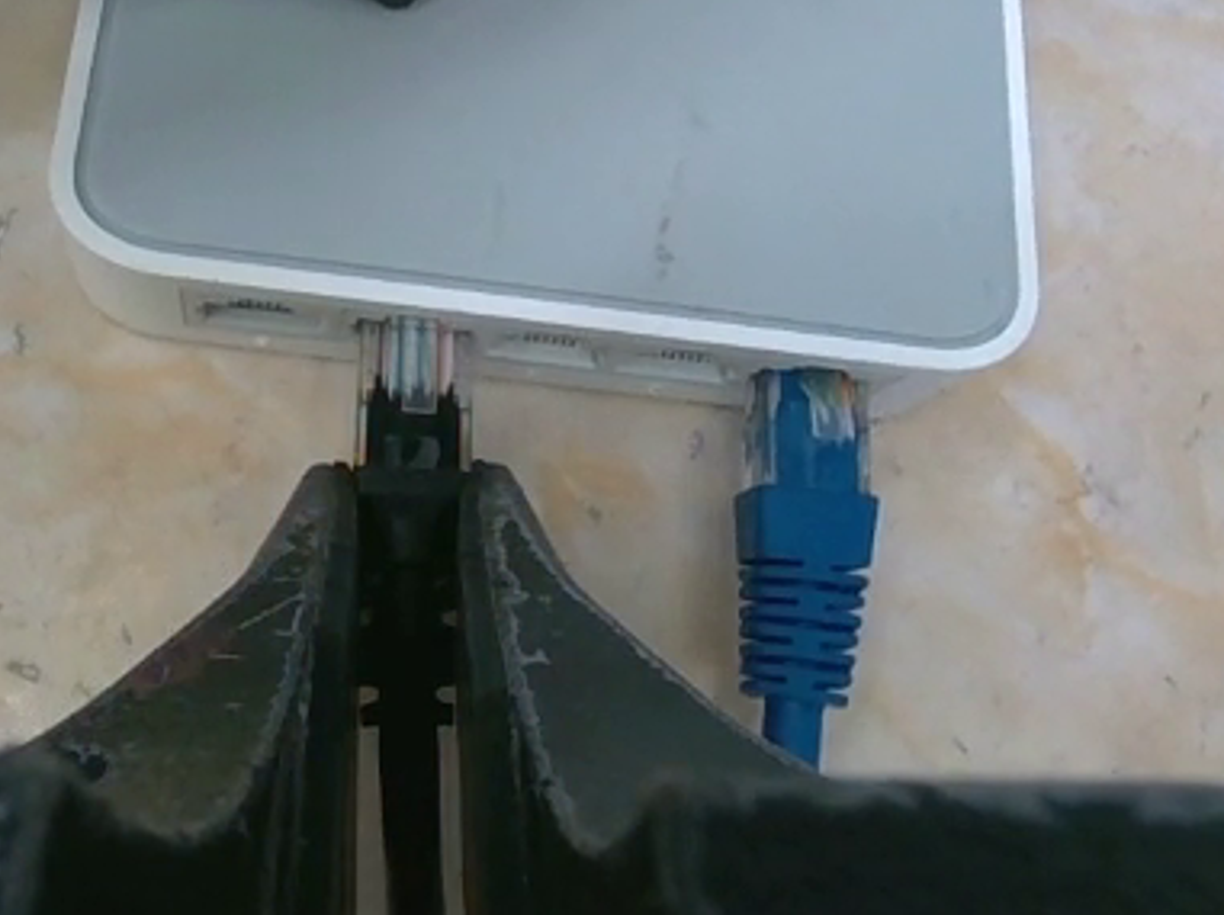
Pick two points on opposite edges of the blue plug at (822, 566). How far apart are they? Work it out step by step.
Physical size ~ 1.3 cm
Edges: (740, 566), (869, 566)
Apparent size = 869 - 740 = 129 px
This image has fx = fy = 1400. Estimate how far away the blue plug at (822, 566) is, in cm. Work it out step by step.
Depth = focal length * physical size / apparent size = 1400 * 1.3 / 129 = 14.1 cm
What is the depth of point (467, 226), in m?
0.139
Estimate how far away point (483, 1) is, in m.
0.147
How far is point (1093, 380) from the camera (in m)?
0.174
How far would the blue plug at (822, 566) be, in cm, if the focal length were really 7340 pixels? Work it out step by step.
Depth = focal length * physical size / apparent size = 7340 * 1.3 / 129 = 74.0 cm
